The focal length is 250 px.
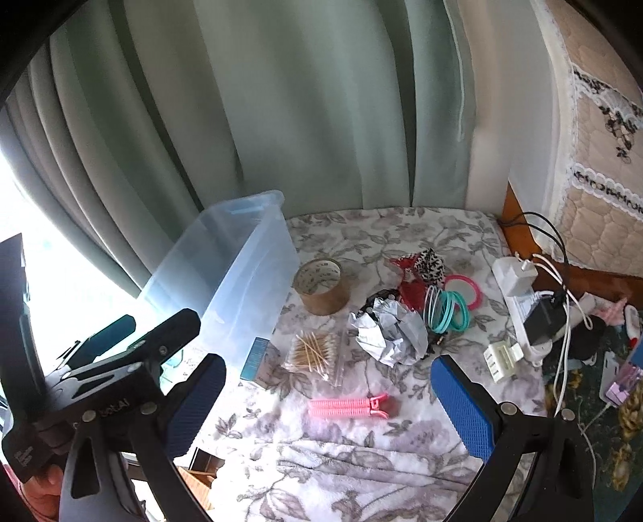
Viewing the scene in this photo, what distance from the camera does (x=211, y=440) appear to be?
1.013 feet

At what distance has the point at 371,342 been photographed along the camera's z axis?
300 mm

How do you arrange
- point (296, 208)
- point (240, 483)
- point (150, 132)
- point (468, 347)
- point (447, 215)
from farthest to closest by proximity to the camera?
point (296, 208) → point (447, 215) → point (150, 132) → point (468, 347) → point (240, 483)

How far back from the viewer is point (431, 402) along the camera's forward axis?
0.275m

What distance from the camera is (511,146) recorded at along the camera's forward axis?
30.9 centimetres

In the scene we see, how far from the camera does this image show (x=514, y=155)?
0.307m

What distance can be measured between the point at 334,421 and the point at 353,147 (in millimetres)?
471

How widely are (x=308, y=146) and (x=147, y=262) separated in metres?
0.382

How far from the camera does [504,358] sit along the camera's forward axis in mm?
253

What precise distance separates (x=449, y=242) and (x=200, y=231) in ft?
1.661

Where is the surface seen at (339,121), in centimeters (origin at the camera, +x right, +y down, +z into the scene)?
(2.5, -29.7, 38.3)

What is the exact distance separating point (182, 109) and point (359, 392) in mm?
610

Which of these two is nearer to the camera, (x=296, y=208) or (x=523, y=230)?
(x=523, y=230)

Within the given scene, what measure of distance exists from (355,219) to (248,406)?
45.0 cm

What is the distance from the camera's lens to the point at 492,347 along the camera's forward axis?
10.52 inches

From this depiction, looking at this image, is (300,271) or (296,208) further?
(296,208)

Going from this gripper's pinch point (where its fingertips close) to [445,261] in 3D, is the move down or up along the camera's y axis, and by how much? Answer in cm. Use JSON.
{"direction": "up", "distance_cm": 7.4}

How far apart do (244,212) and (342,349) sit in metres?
0.318

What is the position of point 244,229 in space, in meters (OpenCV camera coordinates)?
(-0.174, -0.112, 0.499)

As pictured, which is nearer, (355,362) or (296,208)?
(355,362)

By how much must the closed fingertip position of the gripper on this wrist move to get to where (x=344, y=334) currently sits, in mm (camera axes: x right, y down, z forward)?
(28, 46, 253)

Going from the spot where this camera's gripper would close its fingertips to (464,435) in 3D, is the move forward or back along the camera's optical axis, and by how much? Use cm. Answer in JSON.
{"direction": "back", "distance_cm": 6.1}

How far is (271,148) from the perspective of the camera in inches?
17.64

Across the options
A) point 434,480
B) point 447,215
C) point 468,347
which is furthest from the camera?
point 447,215

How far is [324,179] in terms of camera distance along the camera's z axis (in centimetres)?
50.3

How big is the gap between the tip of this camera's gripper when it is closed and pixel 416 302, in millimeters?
209

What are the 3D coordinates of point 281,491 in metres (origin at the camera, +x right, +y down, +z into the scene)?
(-0.049, 0.230, 0.194)
